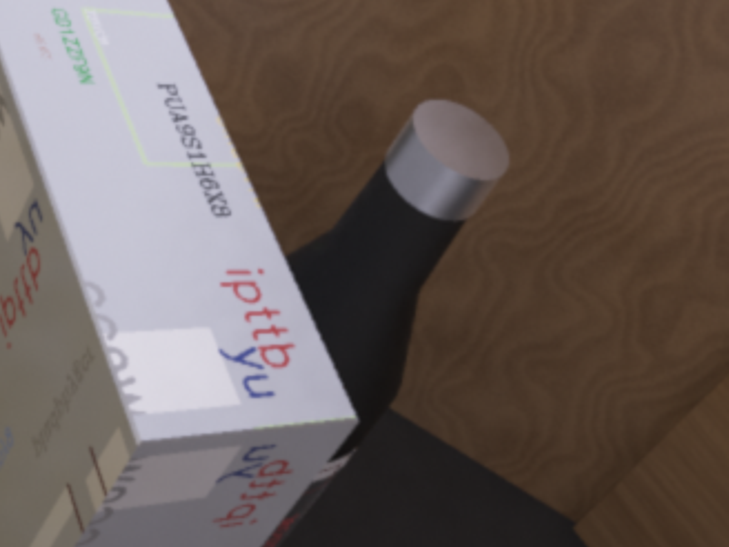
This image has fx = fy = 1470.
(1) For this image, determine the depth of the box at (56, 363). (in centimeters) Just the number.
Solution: 34.5
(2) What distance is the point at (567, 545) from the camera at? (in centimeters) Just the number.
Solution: 65.2
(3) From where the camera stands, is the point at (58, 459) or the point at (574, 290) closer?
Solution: point at (58, 459)
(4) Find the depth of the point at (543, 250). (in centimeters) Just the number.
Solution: 58.0
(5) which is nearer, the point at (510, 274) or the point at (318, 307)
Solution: point at (318, 307)
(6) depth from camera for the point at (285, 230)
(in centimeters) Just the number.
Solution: 61.3
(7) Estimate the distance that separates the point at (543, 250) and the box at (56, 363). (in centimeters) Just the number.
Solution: 27.6
